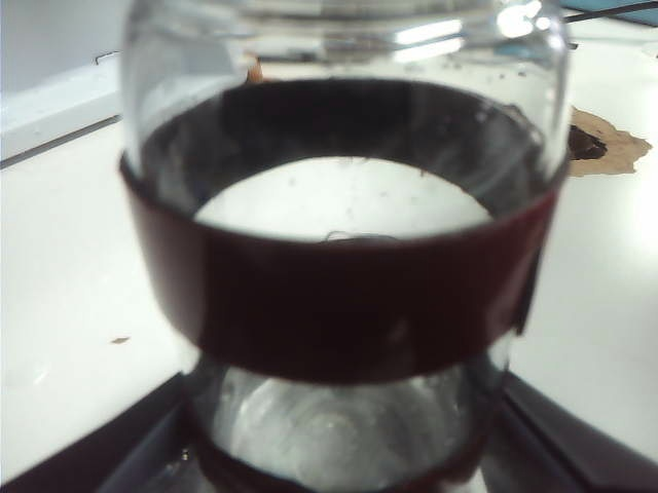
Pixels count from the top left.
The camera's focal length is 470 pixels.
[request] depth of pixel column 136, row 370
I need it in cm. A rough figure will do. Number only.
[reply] 17
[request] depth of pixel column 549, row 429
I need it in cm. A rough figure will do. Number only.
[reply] 7
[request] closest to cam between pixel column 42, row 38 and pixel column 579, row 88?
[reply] pixel column 42, row 38
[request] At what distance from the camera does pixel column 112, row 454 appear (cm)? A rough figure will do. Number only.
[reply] 6
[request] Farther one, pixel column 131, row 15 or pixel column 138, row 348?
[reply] pixel column 131, row 15
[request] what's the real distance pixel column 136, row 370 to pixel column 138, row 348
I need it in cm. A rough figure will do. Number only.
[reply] 1
